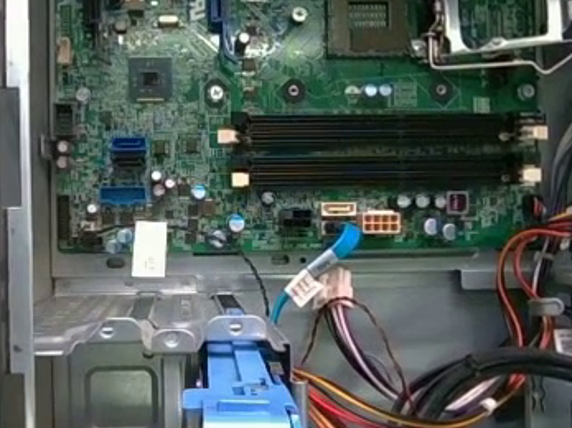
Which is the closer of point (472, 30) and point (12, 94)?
point (12, 94)

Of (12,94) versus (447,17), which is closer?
(12,94)

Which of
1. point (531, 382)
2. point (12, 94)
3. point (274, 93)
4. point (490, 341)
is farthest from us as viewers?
point (490, 341)

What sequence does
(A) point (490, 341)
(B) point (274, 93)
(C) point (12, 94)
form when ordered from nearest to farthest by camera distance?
(C) point (12, 94)
(B) point (274, 93)
(A) point (490, 341)

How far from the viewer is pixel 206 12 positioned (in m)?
0.326

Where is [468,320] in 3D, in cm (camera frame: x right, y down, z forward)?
(9.5, 5.6, 36.0)

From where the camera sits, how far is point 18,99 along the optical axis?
167mm

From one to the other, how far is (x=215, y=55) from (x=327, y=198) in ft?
0.300

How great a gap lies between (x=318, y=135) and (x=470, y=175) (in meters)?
0.079

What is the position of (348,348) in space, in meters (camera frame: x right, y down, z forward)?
(0.029, 0.064, 0.318)

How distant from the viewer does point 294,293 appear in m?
0.283

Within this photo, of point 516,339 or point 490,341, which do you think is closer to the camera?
point 516,339

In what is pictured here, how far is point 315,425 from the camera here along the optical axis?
0.291 m

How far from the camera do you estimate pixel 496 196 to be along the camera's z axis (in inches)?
13.81

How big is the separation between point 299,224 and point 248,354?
149 mm

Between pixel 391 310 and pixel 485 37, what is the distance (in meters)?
0.148

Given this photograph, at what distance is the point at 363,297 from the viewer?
350 mm

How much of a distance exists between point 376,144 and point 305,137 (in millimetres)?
36

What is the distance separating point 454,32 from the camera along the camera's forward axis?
0.338m

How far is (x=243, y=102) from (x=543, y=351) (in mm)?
176

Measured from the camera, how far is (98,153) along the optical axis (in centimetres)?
31.6

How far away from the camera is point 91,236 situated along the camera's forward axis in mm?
315

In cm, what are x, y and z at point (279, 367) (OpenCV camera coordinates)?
(-0.2, 4.3, 18.5)
